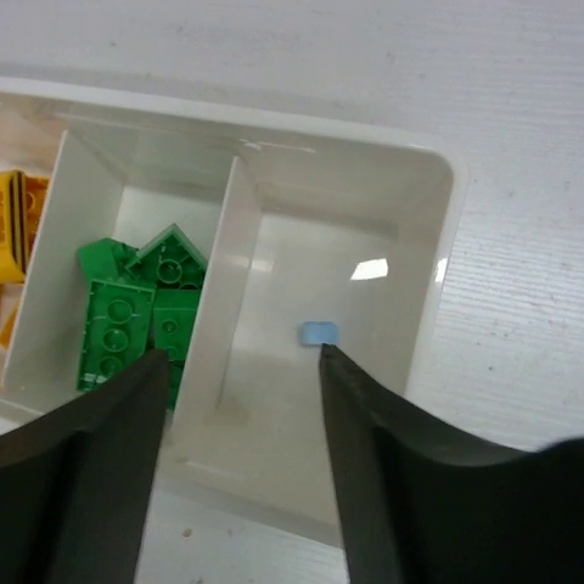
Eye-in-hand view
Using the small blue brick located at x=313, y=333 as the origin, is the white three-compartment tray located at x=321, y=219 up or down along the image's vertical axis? Up.
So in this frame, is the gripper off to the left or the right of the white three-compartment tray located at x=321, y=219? Left.
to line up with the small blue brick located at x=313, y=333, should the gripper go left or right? Right.
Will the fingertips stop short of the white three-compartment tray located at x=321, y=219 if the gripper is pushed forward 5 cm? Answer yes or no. Yes.
